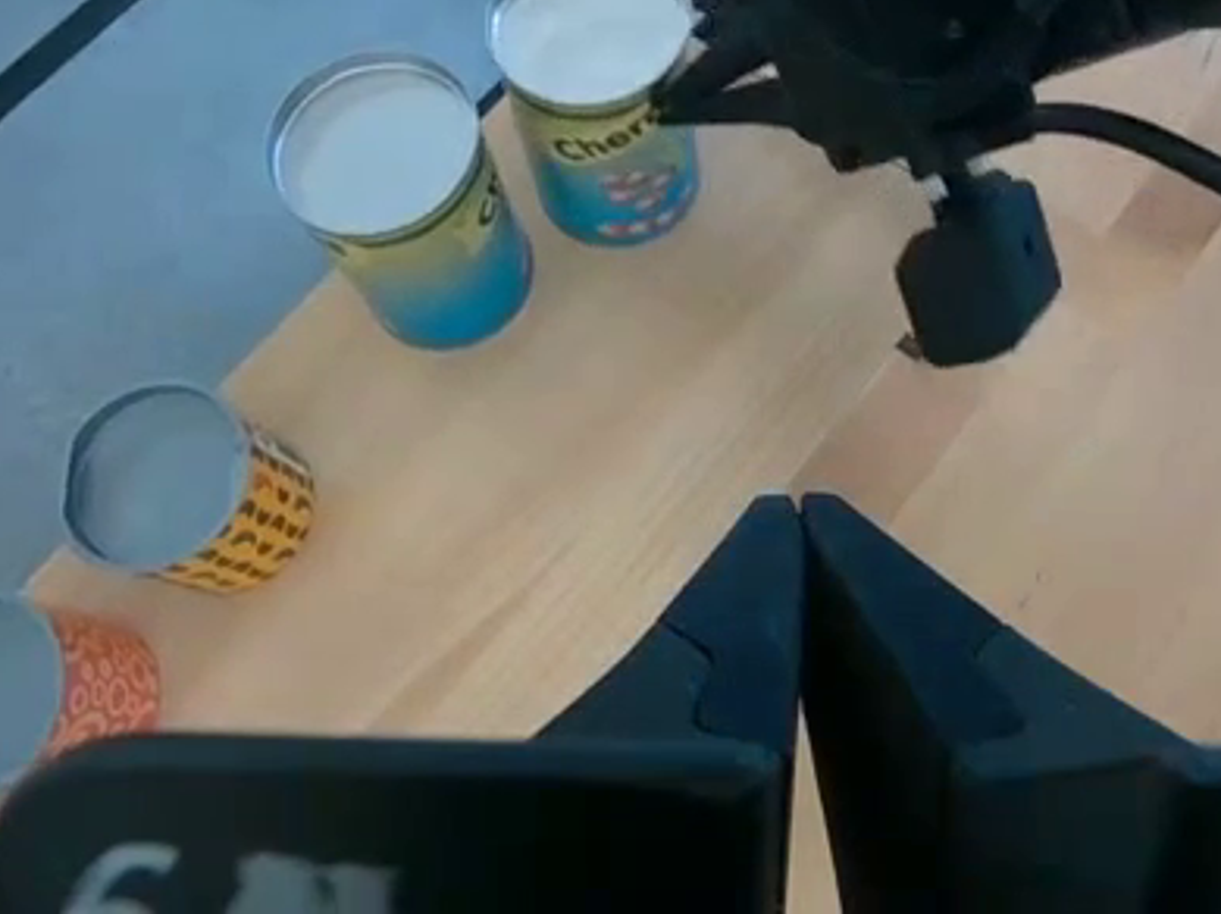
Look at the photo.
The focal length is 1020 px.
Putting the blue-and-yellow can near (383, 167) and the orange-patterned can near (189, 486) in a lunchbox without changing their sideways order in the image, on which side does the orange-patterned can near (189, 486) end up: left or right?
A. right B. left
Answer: B
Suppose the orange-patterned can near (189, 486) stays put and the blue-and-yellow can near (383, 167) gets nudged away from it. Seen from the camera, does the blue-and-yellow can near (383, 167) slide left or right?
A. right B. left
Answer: A
